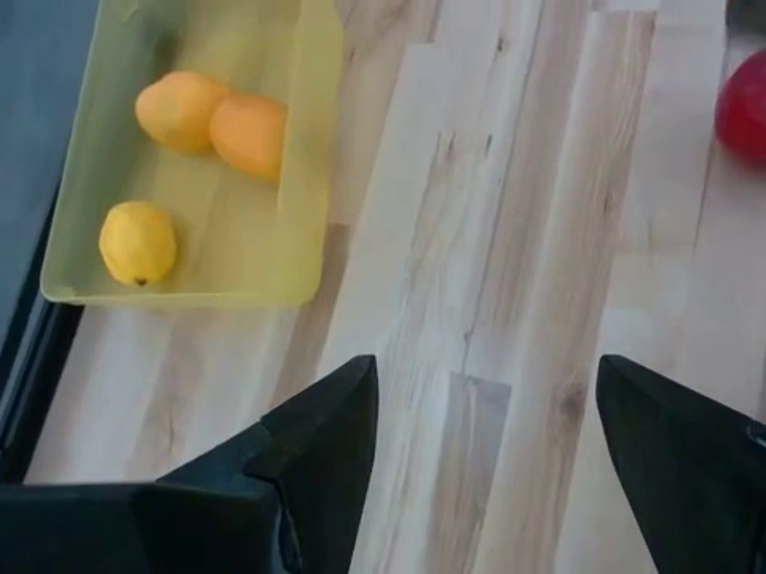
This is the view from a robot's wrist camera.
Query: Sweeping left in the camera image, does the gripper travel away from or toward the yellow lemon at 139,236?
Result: Toward.
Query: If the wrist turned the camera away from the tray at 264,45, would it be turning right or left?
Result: Right.
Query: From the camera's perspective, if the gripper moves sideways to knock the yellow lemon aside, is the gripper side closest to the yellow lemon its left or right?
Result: Left.
